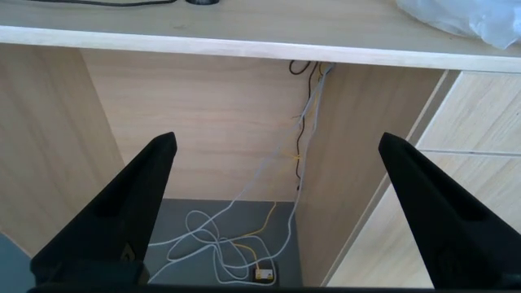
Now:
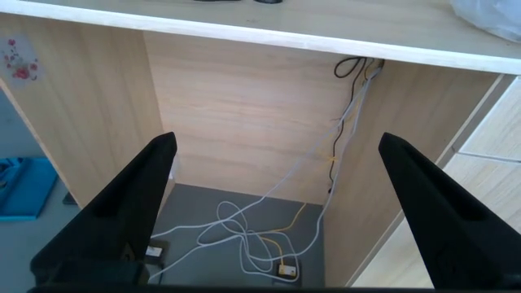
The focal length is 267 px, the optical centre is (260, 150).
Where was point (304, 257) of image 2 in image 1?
[279, 259]
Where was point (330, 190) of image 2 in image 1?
[298, 187]
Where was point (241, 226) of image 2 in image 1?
[212, 235]
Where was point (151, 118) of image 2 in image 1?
[98, 133]
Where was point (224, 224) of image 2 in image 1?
[194, 235]
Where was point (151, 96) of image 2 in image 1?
[96, 109]
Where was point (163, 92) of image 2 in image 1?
[109, 104]
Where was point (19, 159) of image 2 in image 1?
out of view
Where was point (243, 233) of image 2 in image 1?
[215, 241]
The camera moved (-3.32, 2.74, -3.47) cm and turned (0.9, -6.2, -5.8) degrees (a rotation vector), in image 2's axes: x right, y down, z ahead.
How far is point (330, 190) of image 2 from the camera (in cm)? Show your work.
Same point in image 1: (298, 187)
Lens distortion: small
Without the rotation = (298, 187) rotated by (-0.9, 6.2, 5.8) degrees = (324, 197)
Disparity in y = 197 - 190 = 7 px, too small to triangulate
Depth by eye ≈ 116.6 cm
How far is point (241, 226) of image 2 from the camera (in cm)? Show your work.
Same point in image 1: (212, 235)
Lens distortion: small
Without the rotation = (212, 235) rotated by (-0.9, 6.2, 5.8) degrees = (233, 235)
Disparity in y = 235 - 226 = 9 px, too small to triangulate
Depth by eye ≈ 120.2 cm
